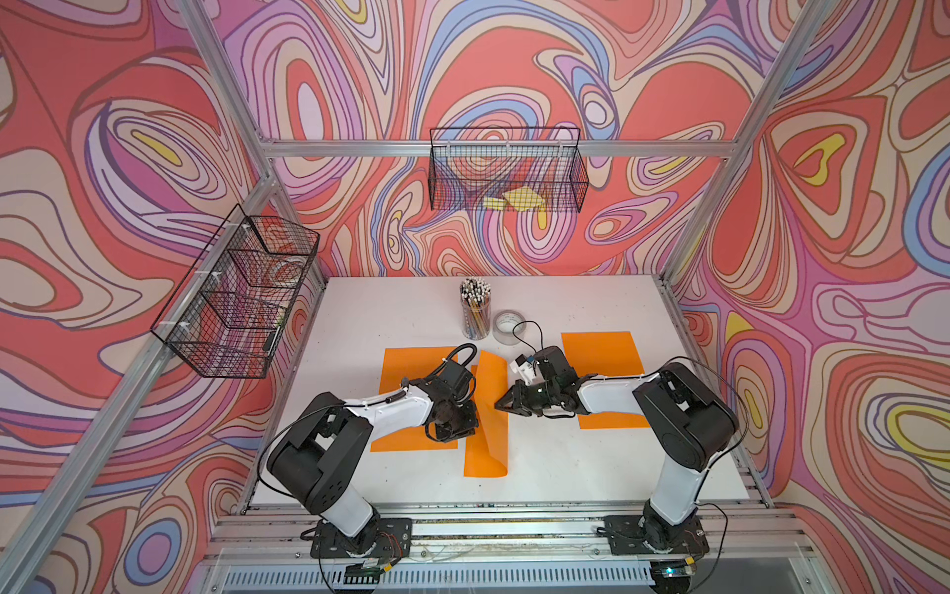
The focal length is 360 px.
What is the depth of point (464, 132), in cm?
91.5
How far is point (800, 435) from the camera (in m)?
0.757
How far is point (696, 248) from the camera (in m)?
1.120
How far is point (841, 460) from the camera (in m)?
0.668
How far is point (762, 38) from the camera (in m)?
0.760
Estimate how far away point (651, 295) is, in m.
1.207
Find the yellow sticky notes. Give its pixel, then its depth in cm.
(523, 197), 93.1 cm
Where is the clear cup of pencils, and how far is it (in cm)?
(475, 292), 94.7 cm
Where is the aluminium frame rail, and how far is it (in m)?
(314, 550), 0.732 m
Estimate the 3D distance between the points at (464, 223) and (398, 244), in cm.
22.7
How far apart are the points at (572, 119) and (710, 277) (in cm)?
59.9
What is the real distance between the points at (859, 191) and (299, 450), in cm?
99.7
